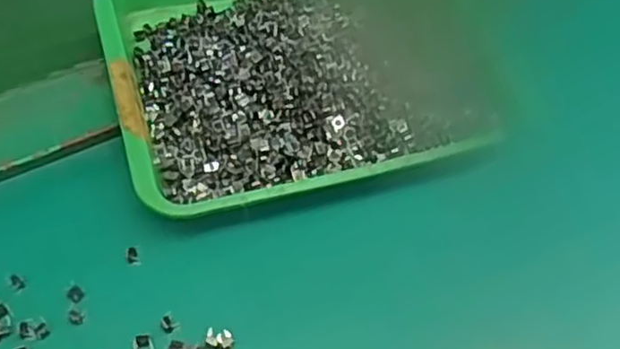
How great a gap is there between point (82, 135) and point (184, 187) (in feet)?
0.226

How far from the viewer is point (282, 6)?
0.427 metres

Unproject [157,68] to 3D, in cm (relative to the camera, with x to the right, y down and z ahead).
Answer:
(-8.4, -5.8, 39.7)

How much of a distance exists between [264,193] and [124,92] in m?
0.094

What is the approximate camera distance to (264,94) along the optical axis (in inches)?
15.01

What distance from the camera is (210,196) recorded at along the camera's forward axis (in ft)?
1.155

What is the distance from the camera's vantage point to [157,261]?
338mm

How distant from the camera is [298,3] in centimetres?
43.1

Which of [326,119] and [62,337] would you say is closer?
[62,337]

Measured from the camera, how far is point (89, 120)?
15.16 inches

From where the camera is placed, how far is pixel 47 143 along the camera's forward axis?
37.7cm

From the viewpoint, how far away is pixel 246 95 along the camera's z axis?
383mm

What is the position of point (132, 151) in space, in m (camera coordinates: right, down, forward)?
(-0.088, -0.011, 0.352)

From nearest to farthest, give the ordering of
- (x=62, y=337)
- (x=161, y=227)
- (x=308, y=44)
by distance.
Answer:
(x=62, y=337), (x=161, y=227), (x=308, y=44)

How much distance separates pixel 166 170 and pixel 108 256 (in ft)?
0.172

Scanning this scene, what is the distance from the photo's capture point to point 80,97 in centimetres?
39.8

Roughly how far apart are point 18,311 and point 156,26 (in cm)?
18.4

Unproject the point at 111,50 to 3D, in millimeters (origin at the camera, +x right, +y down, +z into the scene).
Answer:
(-106, -66, 386)

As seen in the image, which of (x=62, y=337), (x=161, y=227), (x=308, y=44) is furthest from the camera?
(x=308, y=44)

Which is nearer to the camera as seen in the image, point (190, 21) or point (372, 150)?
point (372, 150)

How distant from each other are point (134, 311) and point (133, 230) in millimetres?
45

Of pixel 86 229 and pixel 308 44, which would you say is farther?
pixel 308 44
